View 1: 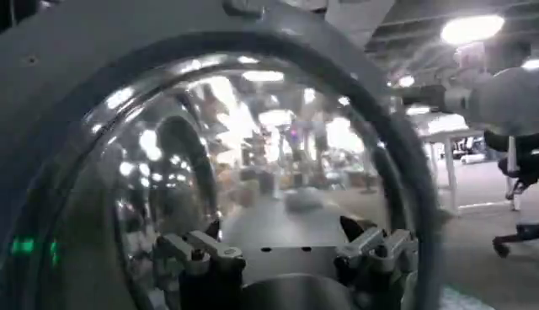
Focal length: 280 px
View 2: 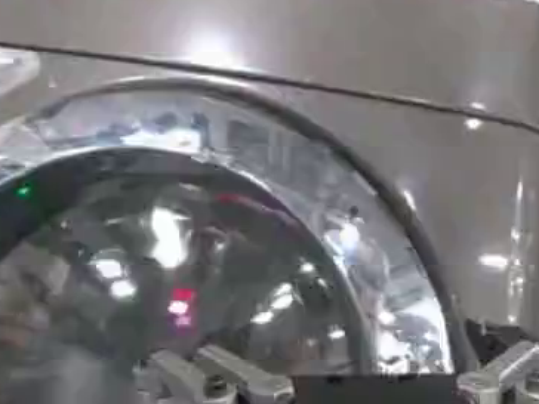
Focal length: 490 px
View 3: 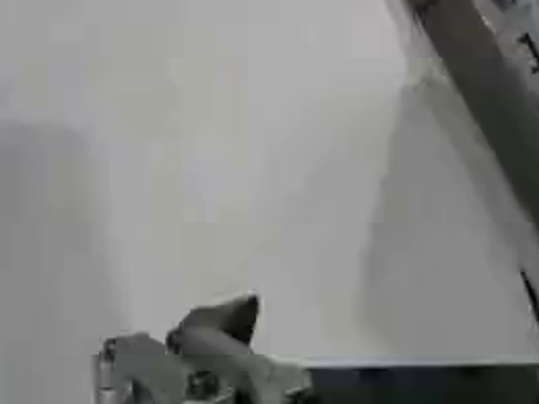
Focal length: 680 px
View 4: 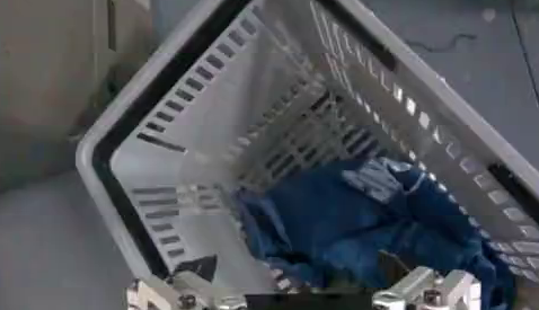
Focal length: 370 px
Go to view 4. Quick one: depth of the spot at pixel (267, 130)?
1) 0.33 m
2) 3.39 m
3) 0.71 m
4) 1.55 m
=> 3) 0.71 m
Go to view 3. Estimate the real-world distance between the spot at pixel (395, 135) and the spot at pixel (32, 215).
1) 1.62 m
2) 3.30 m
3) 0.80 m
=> 3) 0.80 m
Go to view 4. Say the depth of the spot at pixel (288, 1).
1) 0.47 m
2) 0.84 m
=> 1) 0.47 m
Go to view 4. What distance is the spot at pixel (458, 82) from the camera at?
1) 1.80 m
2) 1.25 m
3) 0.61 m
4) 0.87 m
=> 3) 0.61 m
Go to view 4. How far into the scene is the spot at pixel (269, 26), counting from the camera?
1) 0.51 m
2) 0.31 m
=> 1) 0.51 m
